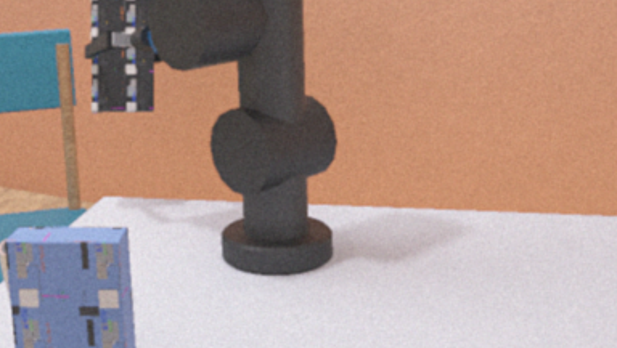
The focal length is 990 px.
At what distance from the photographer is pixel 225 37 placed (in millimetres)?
1086

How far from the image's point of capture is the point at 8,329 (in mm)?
1043

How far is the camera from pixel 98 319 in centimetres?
82.2

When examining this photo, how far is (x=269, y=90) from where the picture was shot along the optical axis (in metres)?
1.147

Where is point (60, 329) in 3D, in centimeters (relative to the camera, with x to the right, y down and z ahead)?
(-20.7, 13.1, 82.6)

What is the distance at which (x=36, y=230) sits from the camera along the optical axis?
832mm

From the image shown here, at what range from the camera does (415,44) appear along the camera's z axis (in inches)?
114.85

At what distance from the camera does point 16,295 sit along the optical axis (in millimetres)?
819

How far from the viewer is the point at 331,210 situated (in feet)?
4.643

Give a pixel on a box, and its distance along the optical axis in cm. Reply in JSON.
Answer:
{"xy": [121, 66], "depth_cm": 136.8}
